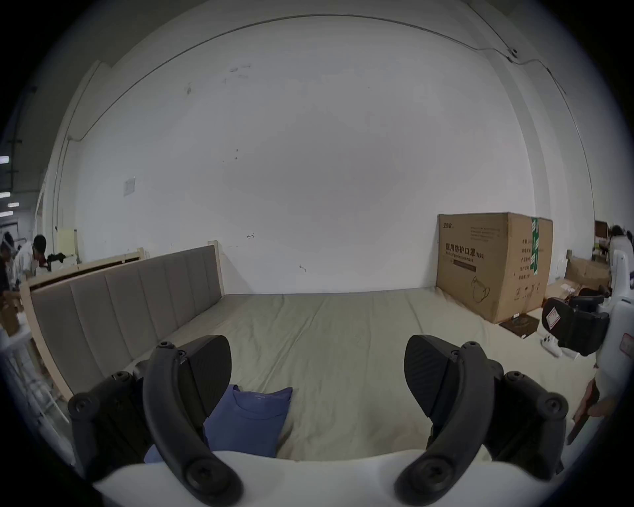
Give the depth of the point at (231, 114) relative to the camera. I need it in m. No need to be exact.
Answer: 1.03 m.
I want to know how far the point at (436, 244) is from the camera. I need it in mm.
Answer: 1114 mm.
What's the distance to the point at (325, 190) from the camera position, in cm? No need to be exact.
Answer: 110 cm.
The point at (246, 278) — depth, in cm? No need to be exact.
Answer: 120 cm.
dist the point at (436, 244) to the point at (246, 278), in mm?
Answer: 1313 mm.
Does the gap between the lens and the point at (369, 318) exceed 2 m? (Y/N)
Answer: N.
